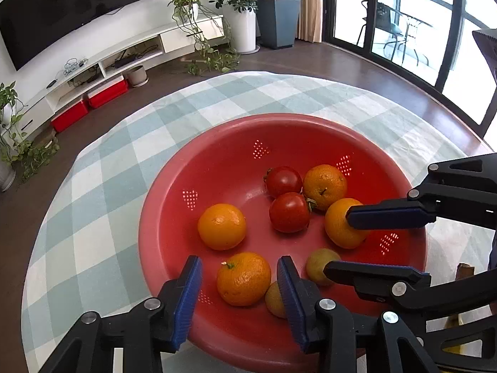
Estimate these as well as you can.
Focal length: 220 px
<question>Okay, the orange versus the green-and-white checked cloth: which one's closer to the camera? Use a full sentence.</question>
<answer>Of the orange and the green-and-white checked cloth, the one in front from the camera's view is the orange.</answer>
<question>Taking depth into account, what's the distance between the orange at (243, 279) and the green-and-white checked cloth at (103, 191)? Use a full sentence.</question>
<answer>The straight-line distance between the orange and the green-and-white checked cloth is 20.2 cm.</answer>
<question>narrower than 2 cm, the orange? (Y/N)</question>
<answer>N</answer>
<question>From the camera, how far is the red colander bowl? Use a full sentence.</question>
<answer>The red colander bowl sits 18.5 cm from the camera.</answer>
